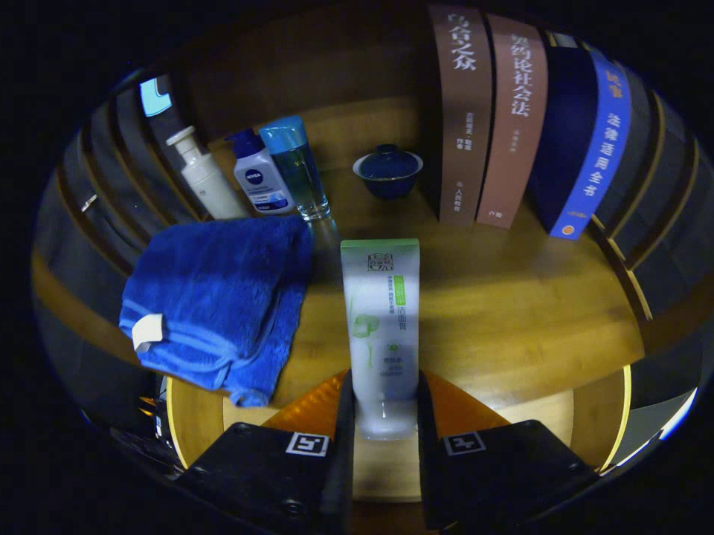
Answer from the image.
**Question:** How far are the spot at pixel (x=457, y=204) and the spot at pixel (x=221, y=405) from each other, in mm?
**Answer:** My estimate is 308 millimetres.

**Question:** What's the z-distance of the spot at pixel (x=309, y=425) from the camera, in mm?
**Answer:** 77 millimetres, roughly.

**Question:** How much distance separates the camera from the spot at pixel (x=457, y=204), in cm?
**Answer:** Somewhere near 20.7 centimetres.

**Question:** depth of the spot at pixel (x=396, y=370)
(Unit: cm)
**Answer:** Maybe 11.0 centimetres.

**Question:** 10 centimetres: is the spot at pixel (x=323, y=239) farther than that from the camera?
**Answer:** Yep.

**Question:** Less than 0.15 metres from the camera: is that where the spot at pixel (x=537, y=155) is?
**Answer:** Nope.

